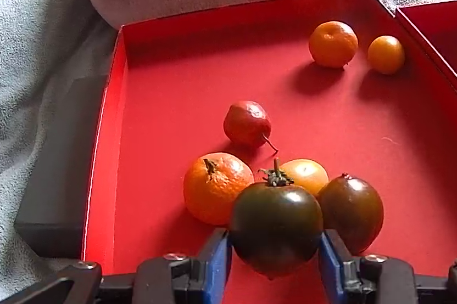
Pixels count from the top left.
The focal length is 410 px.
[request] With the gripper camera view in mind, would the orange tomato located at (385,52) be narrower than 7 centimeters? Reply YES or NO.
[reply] YES
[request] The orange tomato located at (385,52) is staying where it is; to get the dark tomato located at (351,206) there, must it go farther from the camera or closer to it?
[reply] farther
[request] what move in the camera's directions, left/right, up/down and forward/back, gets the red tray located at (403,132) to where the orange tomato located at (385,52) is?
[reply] left by 0.3 centimeters; up by 6.4 centimeters; forward by 3.2 centimeters
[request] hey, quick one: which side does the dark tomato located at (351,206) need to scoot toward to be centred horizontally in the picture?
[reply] left
